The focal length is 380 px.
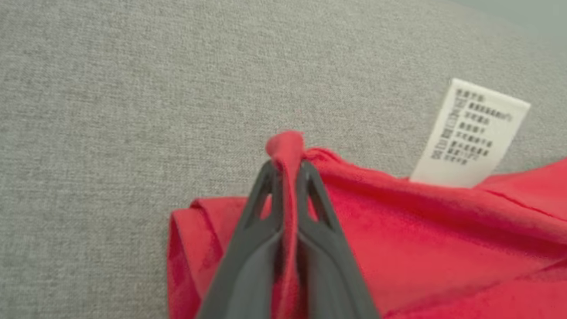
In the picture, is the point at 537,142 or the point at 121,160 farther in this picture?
the point at 537,142

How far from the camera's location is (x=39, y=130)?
134mm

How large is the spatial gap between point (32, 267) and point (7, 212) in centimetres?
2.0

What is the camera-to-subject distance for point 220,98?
17.3 centimetres

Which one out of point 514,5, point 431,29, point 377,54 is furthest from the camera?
point 514,5

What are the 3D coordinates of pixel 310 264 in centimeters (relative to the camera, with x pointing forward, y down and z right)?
(7.4, 2.0, 0.5)

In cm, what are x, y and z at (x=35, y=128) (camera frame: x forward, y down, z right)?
(13.4, -1.2, -9.1)

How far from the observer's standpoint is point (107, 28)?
0.170m

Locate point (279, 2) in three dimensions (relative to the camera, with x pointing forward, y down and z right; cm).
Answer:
(23.6, -10.0, -0.3)

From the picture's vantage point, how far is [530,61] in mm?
356

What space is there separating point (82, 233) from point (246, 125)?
8.0 cm

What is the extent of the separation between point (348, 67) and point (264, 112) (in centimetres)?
7.3

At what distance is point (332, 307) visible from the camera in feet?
0.215

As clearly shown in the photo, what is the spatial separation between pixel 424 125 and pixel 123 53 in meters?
0.167

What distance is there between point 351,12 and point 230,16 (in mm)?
101

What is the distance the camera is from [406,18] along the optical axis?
30.0 cm

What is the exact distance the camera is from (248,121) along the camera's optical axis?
17.3 cm

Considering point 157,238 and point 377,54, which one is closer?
point 157,238

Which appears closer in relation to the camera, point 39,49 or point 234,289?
point 234,289

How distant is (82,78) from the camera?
0.151m

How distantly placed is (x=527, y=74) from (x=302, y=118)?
25.7 cm

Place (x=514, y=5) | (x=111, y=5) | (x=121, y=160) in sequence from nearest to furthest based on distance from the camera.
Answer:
(x=121, y=160)
(x=111, y=5)
(x=514, y=5)

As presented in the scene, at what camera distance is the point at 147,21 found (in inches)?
7.15
